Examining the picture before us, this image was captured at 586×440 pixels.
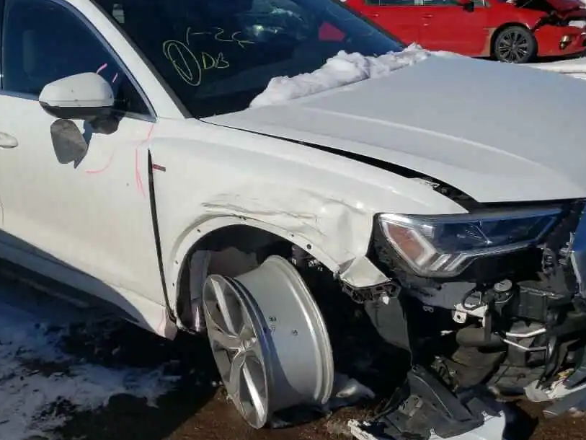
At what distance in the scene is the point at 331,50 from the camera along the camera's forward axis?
3.78m

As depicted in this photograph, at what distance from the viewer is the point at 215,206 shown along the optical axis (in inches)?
113

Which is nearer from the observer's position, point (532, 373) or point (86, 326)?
point (532, 373)

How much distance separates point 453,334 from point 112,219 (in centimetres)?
152

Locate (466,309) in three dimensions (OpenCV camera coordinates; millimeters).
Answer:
(568, 294, 2538)

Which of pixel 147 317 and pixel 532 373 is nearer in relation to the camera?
pixel 532 373

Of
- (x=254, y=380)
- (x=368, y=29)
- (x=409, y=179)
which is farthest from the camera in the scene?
(x=368, y=29)

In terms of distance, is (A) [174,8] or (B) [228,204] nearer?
(B) [228,204]

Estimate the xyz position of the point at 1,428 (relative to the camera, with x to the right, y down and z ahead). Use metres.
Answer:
(-1.28, 0.91, 3.32)

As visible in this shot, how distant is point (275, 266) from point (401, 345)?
0.57 metres

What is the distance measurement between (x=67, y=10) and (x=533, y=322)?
7.97ft

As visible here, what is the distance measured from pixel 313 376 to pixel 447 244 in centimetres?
79

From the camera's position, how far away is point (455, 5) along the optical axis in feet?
43.0

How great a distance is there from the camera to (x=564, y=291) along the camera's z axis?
2430mm

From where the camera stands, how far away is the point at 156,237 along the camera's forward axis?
10.3ft

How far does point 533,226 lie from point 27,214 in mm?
2463

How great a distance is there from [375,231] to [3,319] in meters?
2.76

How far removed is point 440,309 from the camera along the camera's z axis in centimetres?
269

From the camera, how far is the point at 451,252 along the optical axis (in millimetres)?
2387

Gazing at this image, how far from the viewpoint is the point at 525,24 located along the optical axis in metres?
12.7

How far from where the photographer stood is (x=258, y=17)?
12.4 feet

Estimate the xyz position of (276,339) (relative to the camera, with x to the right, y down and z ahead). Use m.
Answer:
(-0.06, 0.43, 2.80)

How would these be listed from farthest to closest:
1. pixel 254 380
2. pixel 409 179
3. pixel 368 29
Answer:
1. pixel 368 29
2. pixel 254 380
3. pixel 409 179
